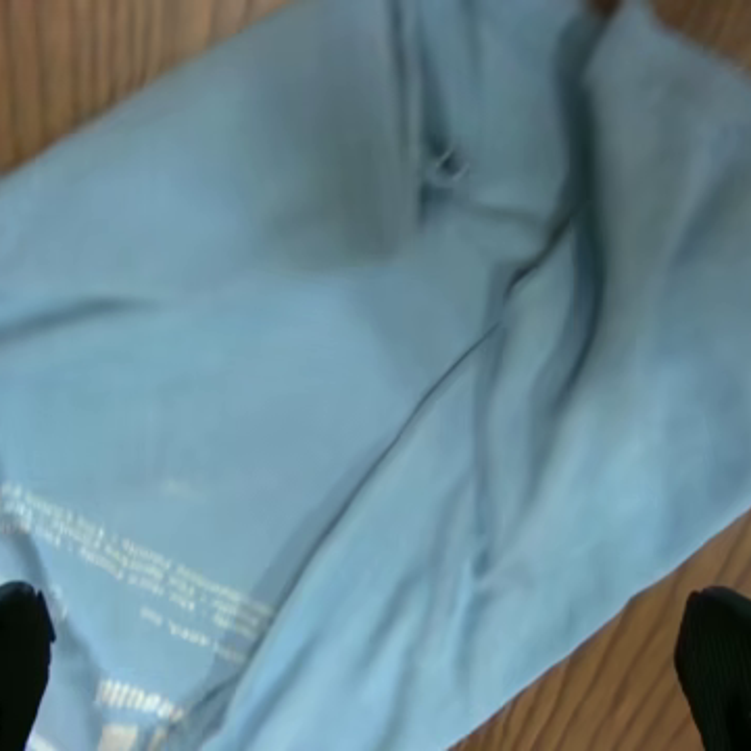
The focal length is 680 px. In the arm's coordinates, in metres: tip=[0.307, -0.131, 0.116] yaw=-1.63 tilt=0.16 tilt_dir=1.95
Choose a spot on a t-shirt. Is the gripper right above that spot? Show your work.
T-shirt: pixel (330, 374)
Spot straight below the gripper: (426, 293)
Error right in the picture ≈ -0.029 m
Error up in the picture ≈ -0.031 m
Picture right, in the arm's axes = (cos(yaw), sin(yaw)) = (cos(-1.63), sin(-1.63)) = (-0.059, -0.998)
Picture up, in the arm's axes = (-sin(yaw), cos(yaw)) = (0.998, -0.059)
Move = error right × picture right + error up × picture up = -0.029 × (-0.059, -0.998) + (-0.031) × (0.998, -0.059) = (-0.029, 0.031) m
Target = tip + move = (0.307, -0.131) + (-0.029, 0.031) = (0.278, -0.100) m
Length of the move = √((-0.029)² + 0.031²) = 0.042 m
Lined up (within 0.02 m)? 0.042 ≥ 0.02, so no
